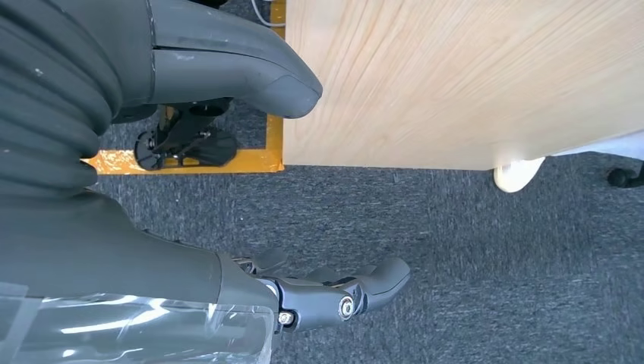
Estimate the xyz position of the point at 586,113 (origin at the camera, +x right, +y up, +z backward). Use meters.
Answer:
(0.378, 0.104, -0.460)

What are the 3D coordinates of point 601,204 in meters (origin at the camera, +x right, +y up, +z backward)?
(0.812, -0.052, -0.937)

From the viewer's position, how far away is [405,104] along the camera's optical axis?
429 mm

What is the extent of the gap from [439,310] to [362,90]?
26.34 inches

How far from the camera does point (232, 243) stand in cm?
78.5

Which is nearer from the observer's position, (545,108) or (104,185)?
(545,108)

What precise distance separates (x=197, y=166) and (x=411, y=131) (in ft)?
1.664

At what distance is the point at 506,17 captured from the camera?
25.1 centimetres

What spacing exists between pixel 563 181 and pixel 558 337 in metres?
0.428

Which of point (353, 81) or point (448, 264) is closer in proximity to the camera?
point (353, 81)

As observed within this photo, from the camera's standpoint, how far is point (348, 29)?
0.266 meters

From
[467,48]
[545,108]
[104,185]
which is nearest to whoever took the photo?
[467,48]

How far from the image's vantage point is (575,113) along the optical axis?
46.0 cm

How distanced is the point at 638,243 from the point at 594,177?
225mm

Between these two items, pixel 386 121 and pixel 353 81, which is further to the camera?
pixel 386 121

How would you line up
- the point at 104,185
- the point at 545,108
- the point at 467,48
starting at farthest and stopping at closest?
the point at 104,185, the point at 545,108, the point at 467,48

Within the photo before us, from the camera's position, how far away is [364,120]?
48.8 cm

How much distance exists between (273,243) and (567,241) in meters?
0.813

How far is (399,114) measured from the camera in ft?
1.536

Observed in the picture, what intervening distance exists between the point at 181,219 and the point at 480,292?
77.9cm

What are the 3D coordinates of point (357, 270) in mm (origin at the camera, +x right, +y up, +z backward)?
(91, -210, -818)

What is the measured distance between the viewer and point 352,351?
0.788 meters

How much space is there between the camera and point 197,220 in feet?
2.562
